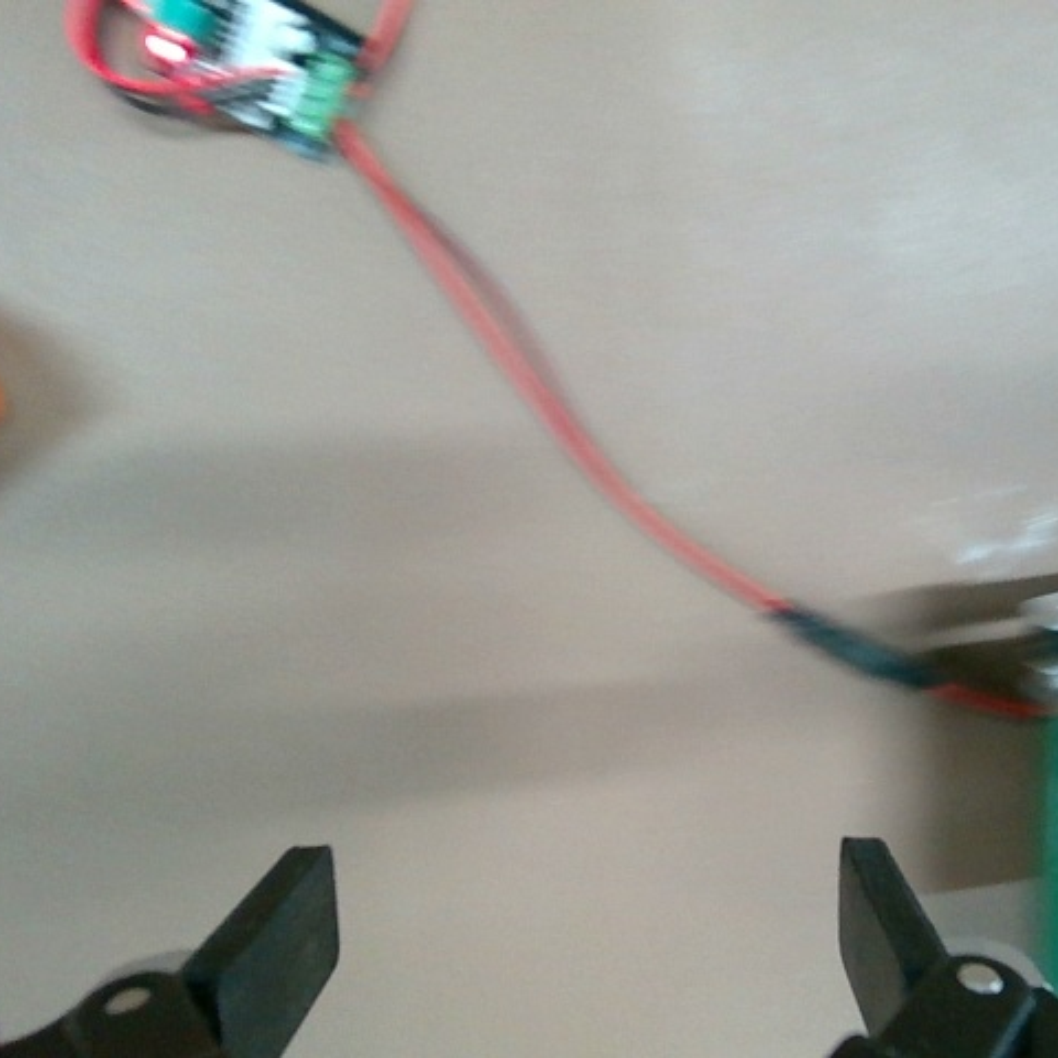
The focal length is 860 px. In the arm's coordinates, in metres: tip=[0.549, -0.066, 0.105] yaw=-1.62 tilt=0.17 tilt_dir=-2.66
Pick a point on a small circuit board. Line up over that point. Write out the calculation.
Small circuit board: pixel (270, 60)
Spot straight below the gripper: (582, 648)
Gap right in the picture ≈ -0.075 m
Gap up in the picture ≈ 0.170 m
Picture right, in the arm's axes = (cos(yaw), sin(yaw)) = (cos(-1.62), sin(-1.62)) = (-0.049, -0.999)
Picture up, in the arm's axes = (-sin(yaw), cos(yaw)) = (0.999, -0.049)
Move = gap right × picture right + gap up × picture up = -0.075 × (-0.049, -0.999) + 0.170 × (0.999, -0.049) = (0.174, 0.067) m
Target = tip + move = (0.549, -0.066) + (0.174, 0.067) = (0.723, 0.001) m
Distance to move = √(0.174² + 0.067²) = 0.186 m
Already lined up (within 0.02 m)? 0.186 ≥ 0.02, so no
